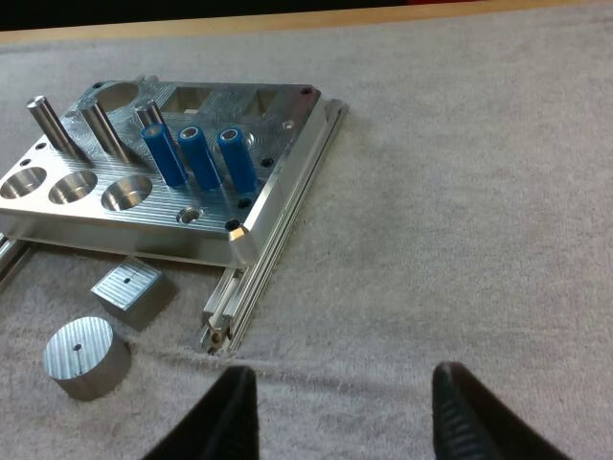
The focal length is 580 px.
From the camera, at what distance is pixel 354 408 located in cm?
35.6

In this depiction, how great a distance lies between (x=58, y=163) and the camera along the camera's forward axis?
0.499m

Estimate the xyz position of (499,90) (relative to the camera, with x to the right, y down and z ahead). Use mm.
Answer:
(174, -139, 550)

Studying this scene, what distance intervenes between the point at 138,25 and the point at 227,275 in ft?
1.753

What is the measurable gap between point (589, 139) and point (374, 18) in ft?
1.056

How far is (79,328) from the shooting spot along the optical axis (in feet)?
1.332

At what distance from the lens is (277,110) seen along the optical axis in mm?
494

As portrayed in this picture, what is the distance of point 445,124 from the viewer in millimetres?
530

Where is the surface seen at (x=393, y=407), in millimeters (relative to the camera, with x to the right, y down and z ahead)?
(48, 101, 352)

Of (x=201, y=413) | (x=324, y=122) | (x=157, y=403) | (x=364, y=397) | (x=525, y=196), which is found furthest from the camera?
(x=324, y=122)

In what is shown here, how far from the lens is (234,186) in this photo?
17.13 inches

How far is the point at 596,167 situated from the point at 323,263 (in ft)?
0.741

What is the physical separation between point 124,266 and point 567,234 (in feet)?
1.063

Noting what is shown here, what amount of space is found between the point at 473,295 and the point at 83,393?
10.60 inches

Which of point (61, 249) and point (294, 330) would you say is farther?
point (61, 249)

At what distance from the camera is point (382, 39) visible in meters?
0.657

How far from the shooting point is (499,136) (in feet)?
1.657

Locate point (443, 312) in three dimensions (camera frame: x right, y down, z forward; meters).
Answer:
(0.087, 0.049, 0.391)

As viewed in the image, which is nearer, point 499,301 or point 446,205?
point 499,301

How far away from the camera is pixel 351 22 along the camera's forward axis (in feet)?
2.307

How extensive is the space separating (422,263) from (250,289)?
12.6 centimetres

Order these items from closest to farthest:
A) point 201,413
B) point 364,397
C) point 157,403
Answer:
1. point 201,413
2. point 364,397
3. point 157,403

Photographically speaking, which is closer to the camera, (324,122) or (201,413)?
(201,413)
